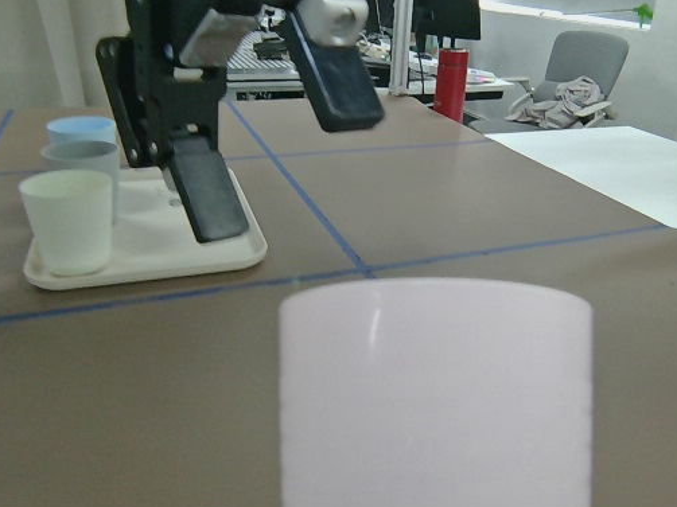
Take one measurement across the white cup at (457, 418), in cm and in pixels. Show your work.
Actual size ≈ 5.6 cm
Endpoints: (280, 418), (590, 418)
Size in pixels = 590 - 280 = 310 px
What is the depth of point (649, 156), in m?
1.286
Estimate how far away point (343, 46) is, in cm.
29.4
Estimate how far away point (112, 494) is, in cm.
32.7
